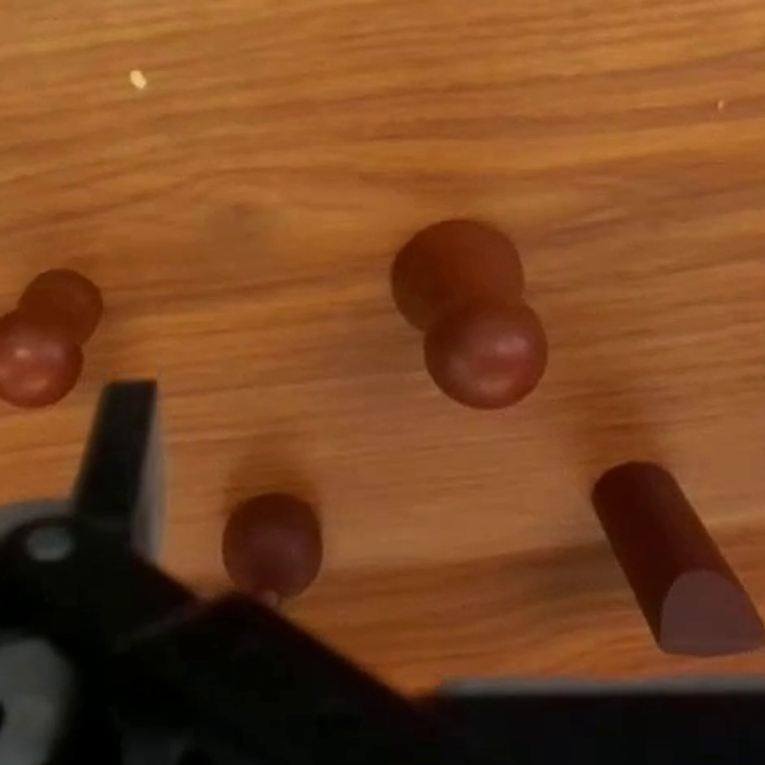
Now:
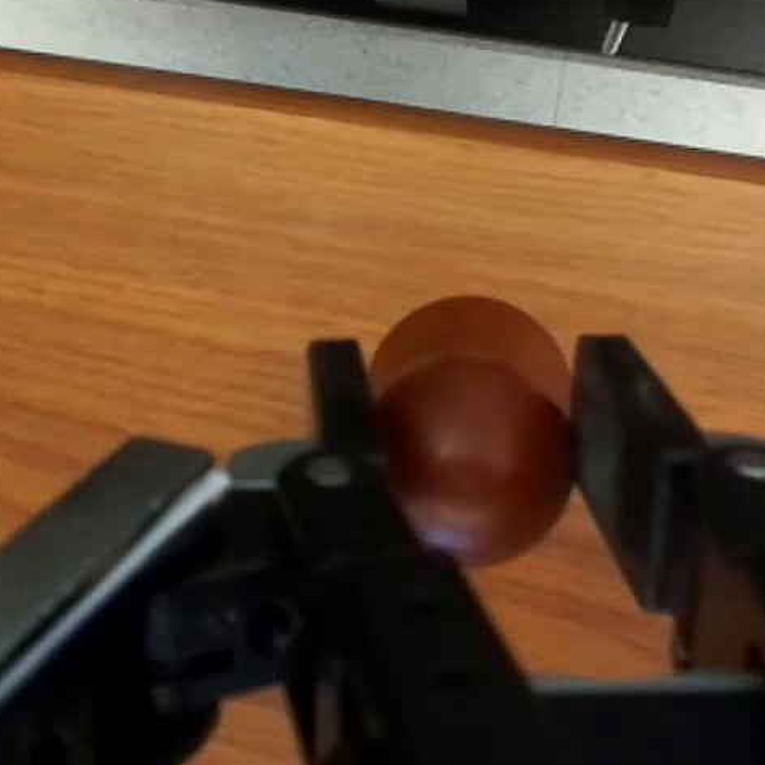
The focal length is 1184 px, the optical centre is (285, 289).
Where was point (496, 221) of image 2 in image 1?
out of view
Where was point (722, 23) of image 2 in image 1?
out of view
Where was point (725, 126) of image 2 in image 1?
out of view
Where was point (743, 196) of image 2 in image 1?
out of view
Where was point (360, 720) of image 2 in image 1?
on the gripper
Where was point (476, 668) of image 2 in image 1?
on the gripper
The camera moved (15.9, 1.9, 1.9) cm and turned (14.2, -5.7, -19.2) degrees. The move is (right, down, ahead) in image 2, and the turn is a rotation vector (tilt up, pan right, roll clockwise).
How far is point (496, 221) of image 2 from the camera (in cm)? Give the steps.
Same point in image 1: out of view, so can't triangulate
Depth ≈ 30.1 cm
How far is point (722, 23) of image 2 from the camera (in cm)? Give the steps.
Same point in image 1: out of view, so can't triangulate
Depth ≈ 99.0 cm
